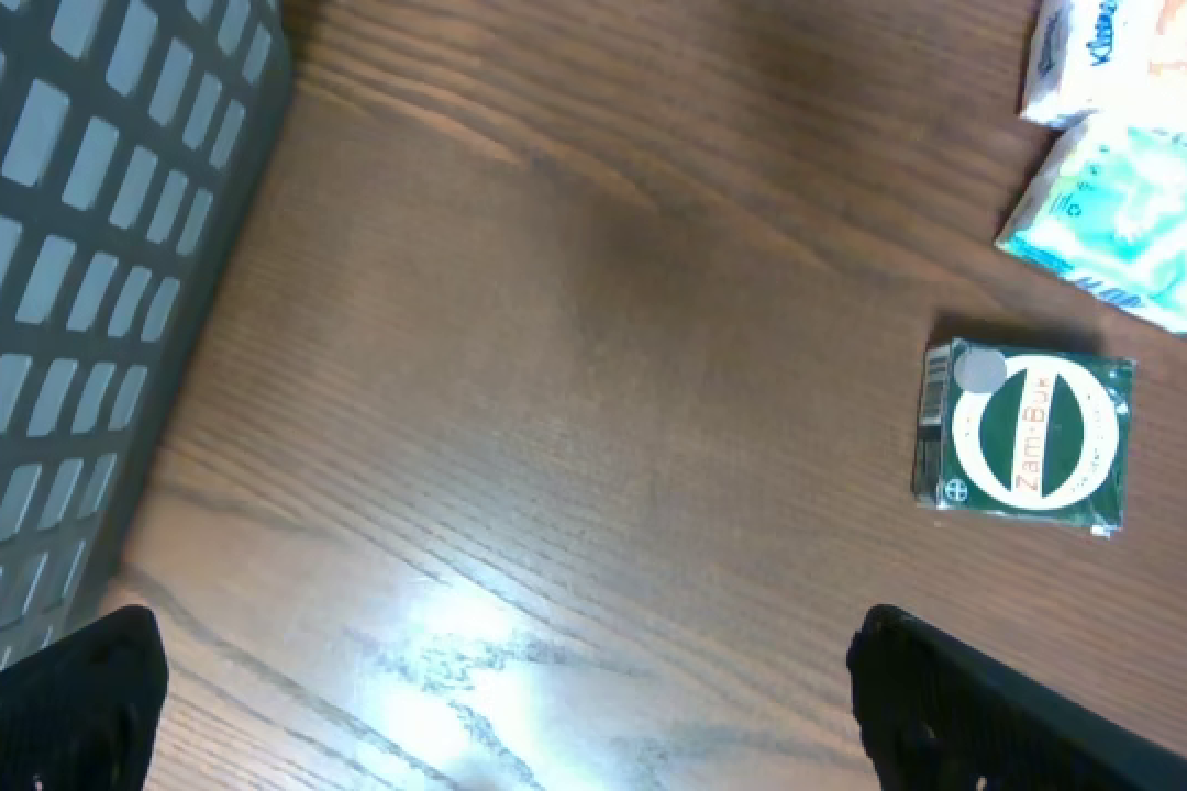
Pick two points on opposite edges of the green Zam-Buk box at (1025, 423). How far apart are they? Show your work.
True span ≈ 6.0 cm
Edge pixels: (1015, 516), (1034, 352)
Span in pixels = √((1034 − 1015)² + (516 − 352)²) = 165 px
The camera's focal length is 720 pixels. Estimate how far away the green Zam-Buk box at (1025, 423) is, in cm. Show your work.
Distance from the camera = focal length × true span / span in pixels = 720 × 6.0 / 165 = 26.2 cm
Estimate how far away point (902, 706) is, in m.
0.084
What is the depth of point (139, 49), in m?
0.206
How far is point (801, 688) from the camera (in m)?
0.284
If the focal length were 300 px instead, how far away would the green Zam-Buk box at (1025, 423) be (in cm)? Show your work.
Distance from the camera = focal length × true span / span in pixels = 300 × 6.0 / 165 = 10.9 cm
